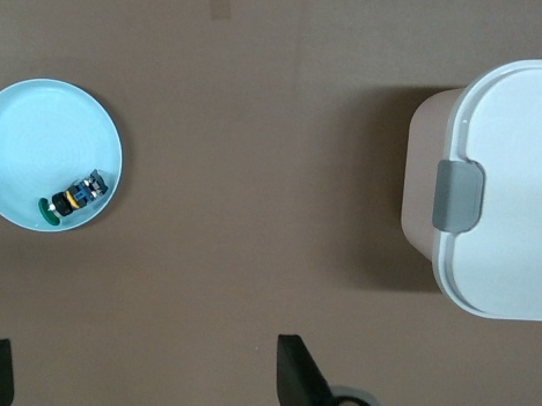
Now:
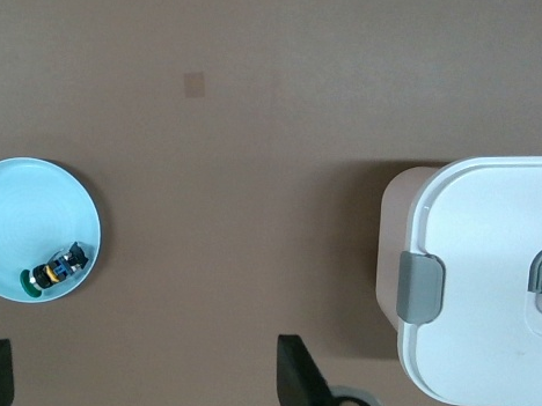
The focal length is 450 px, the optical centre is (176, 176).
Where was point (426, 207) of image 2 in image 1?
[468, 112]
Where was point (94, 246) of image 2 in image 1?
[114, 174]
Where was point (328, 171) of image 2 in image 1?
[355, 97]
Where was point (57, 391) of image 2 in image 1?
[74, 325]
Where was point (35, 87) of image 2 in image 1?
[55, 7]
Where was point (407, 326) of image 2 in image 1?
[444, 236]
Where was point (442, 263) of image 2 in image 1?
[483, 169]
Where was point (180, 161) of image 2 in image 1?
[204, 85]
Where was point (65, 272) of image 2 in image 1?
[85, 198]
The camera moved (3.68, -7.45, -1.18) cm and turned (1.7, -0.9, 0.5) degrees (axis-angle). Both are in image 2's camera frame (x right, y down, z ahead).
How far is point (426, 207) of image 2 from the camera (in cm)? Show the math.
In image 1: (468, 112)
Lens distortion: small
With the camera's turn undone = (468, 112) rotated by (-1.7, 0.9, -0.5) degrees = (476, 122)
Shift in y = 122 − 207 = -85 px
Pixels from centre = 122 − 176 = -54 px
Depth = (focal length × move down − pixels from centre × move ahead) / shift = (450 × (-7.45) − (-54) × (-1.18)) / (-85) = (-3352.5 − 63.72) / (-85) = -3416.22 / (-85) = 40.2 cm
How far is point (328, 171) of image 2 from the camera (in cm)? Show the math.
In image 1: (355, 97)
Lens distortion: small
With the camera's turn undone = (355, 97) rotated by (-1.7, 0.9, -0.5) degrees = (362, 109)
Shift in y = 109 − 171 = -62 px
Pixels from centre = 109 − 176 = -67 px
Depth = (focal length × move down − pixels from centre × move ahead) / shift = (450 × (-7.45) − (-67) × (-1.18)) / (-62) = (-3352.5 − 79.06) / (-62) = -3431.56 / (-62) = 55.3 cm
